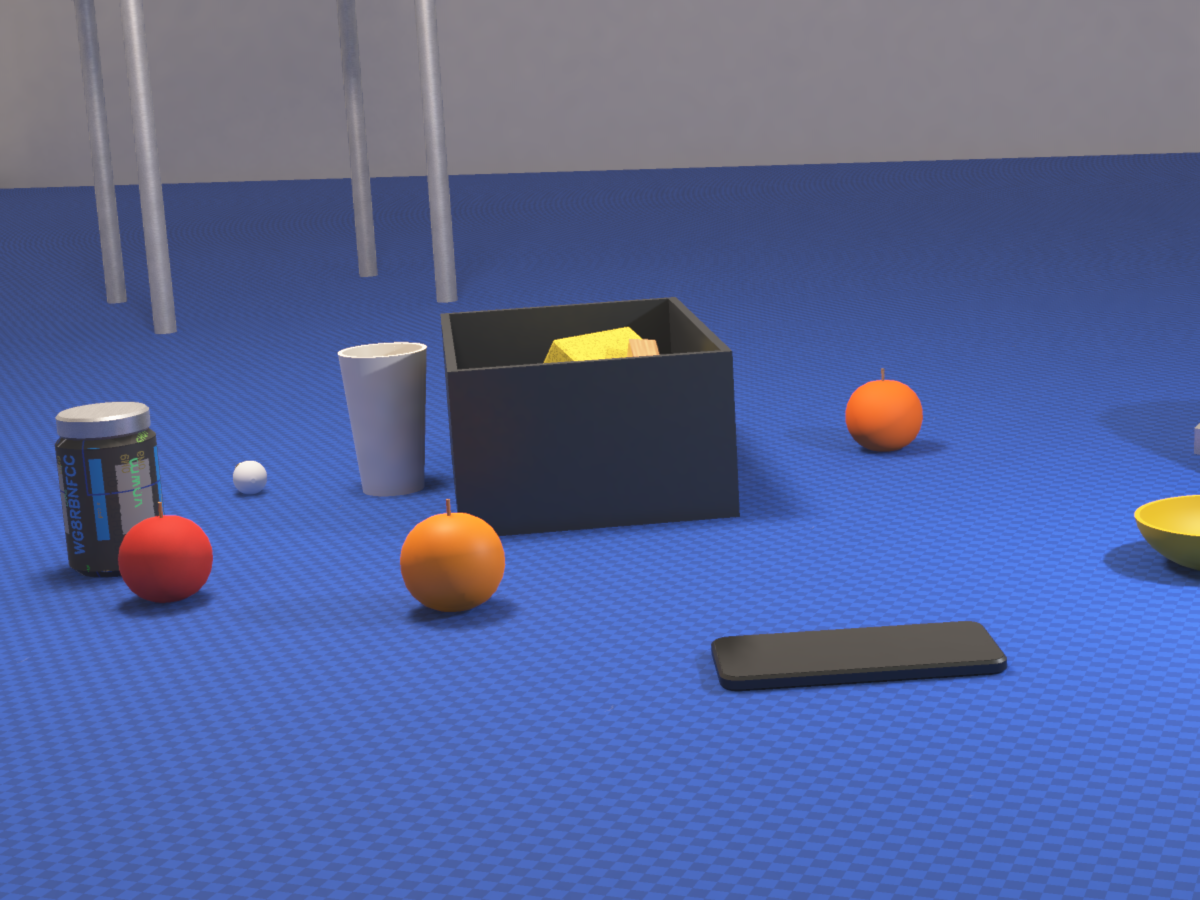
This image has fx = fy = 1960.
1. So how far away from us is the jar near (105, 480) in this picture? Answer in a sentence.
From the lens, the jar near (105, 480) is about 1.32 m away.
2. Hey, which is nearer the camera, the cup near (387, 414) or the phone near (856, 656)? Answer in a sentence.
The nearer to the camera, of the cup near (387, 414) and the phone near (856, 656), is the phone.
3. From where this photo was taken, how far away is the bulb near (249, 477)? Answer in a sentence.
The bulb near (249, 477) has a depth from the camera of 1.55 m.
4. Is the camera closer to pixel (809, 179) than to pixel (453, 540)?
Nope.
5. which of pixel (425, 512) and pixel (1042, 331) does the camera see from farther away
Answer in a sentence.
Of pixel (425, 512) and pixel (1042, 331), the one farther from the camera is pixel (1042, 331).
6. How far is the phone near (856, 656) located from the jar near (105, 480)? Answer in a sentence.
The segment joining the phone near (856, 656) and the jar near (105, 480) has a length of 0.55 m.
